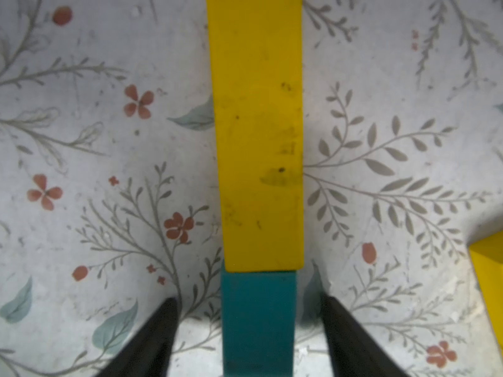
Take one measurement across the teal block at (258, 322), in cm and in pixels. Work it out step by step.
Actual size ≈ 2.8 cm
Edge pixels: (222, 322), (295, 322)
Size in pixels = 295 − 222 = 73 px
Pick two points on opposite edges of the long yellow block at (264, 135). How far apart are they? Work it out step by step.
Actual size ≈ 2.8 cm
Edge pixels: (216, 136), (302, 135)
Size in pixels = √((302 − 216)² + (136 − 135)²) = 86 px
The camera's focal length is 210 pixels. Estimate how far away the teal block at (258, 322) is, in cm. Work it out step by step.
Depth = focal length × actual size / size in pixels = 210 × 2.8 / 73 = 8.1 cm
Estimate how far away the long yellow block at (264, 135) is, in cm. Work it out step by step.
Depth = focal length × actual size / size in pixels = 210 × 2.8 / 86 = 6.8 cm
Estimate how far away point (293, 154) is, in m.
0.070
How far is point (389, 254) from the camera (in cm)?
9.1
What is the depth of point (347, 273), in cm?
9.2
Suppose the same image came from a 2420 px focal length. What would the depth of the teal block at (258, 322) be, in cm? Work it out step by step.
Depth = focal length × actual size / size in pixels = 2420 × 2.8 / 73 = 92.8 cm
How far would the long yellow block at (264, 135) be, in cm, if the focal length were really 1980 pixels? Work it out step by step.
Depth = focal length × actual size / size in pixels = 1980 × 2.8 / 86 = 64.5 cm
